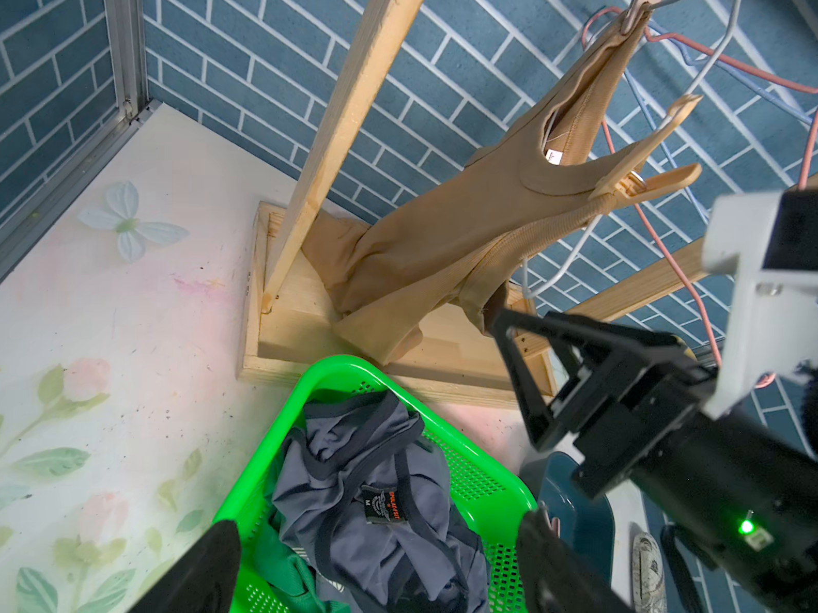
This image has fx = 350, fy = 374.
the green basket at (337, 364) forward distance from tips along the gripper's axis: 277 mm
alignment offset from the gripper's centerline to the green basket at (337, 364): left 45 mm / down 131 mm
